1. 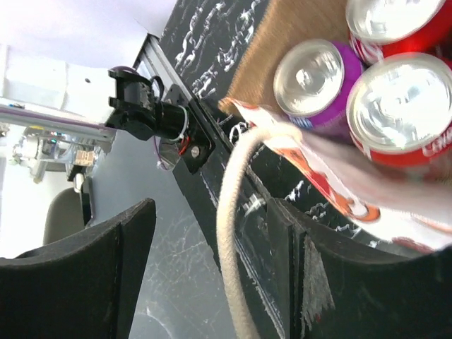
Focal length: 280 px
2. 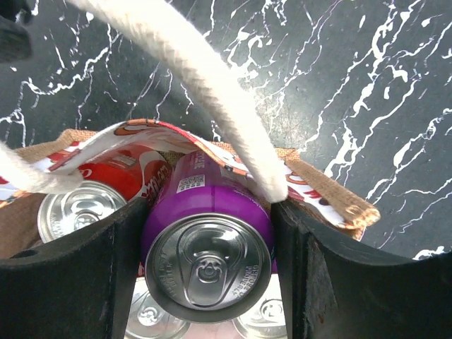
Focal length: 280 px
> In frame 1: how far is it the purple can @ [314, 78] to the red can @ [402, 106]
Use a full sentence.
Between the purple can @ [314, 78] and the red can @ [402, 106], the distance is 2.3 inches.
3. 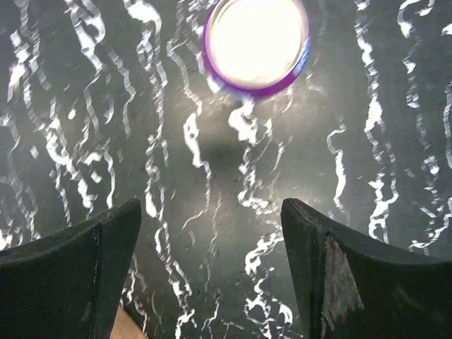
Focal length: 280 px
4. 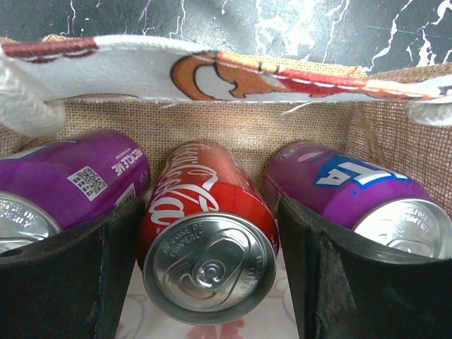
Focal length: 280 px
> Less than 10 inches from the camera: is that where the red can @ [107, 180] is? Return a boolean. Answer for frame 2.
True
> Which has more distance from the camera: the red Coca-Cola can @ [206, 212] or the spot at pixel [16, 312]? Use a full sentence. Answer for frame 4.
Of the two, the spot at pixel [16, 312] and the red Coca-Cola can @ [206, 212], the farther is the red Coca-Cola can @ [206, 212].
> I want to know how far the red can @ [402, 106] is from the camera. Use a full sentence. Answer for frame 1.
The range from the camera to the red can @ [402, 106] is 5.9 inches.
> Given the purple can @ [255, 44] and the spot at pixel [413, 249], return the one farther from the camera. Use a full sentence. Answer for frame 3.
As for the purple can @ [255, 44] and the spot at pixel [413, 249], the farther away is the spot at pixel [413, 249].
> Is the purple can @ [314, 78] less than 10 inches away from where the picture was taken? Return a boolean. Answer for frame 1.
True
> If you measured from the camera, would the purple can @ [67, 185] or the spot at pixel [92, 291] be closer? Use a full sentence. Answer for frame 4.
Of the purple can @ [67, 185] and the spot at pixel [92, 291], nearest the camera position is the spot at pixel [92, 291].
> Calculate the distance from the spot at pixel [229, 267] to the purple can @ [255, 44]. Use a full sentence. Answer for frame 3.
The Euclidean distance from the spot at pixel [229, 267] to the purple can @ [255, 44] measures 9.1 inches.
